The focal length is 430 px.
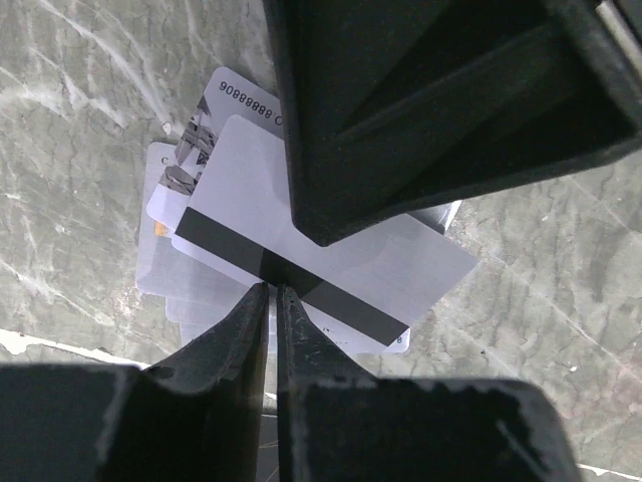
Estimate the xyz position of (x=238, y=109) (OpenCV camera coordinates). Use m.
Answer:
(-0.026, -0.040, 0.133)

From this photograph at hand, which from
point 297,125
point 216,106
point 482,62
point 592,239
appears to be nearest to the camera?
point 482,62

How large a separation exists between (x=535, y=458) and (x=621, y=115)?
0.183ft

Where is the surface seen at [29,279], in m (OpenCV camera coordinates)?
(-0.106, 0.014, 0.150)

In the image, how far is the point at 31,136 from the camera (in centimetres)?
13.4

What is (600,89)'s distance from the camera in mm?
66

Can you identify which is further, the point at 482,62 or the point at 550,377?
the point at 550,377

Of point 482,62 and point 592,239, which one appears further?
point 592,239

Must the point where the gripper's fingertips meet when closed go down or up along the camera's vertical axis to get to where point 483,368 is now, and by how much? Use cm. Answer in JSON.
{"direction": "down", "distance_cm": 3.0}

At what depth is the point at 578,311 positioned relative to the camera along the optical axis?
0.538 ft

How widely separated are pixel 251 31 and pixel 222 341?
0.300 ft

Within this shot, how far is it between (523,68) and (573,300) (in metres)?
0.117

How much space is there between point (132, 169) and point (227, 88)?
41 millimetres

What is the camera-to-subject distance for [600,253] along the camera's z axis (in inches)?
6.17

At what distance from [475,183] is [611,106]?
2.5cm

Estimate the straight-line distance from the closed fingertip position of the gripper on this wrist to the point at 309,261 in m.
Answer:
0.017

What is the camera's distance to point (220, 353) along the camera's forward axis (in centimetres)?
8.5

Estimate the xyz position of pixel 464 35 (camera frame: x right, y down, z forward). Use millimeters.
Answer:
(23, -32, 70)

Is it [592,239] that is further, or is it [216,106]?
[592,239]

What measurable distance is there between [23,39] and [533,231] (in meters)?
0.175

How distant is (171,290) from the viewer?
0.152m

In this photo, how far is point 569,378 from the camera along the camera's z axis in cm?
17.4

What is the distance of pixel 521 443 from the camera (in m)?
0.031

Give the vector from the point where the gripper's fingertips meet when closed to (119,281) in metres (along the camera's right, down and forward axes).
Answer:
(-0.056, -0.004, 0.003)

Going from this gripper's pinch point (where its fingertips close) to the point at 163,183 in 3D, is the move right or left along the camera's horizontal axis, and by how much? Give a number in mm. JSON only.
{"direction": "left", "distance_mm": 35}

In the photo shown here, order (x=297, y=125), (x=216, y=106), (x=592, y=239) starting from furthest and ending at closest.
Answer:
(x=592, y=239) → (x=216, y=106) → (x=297, y=125)

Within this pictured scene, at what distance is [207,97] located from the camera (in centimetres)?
13.1
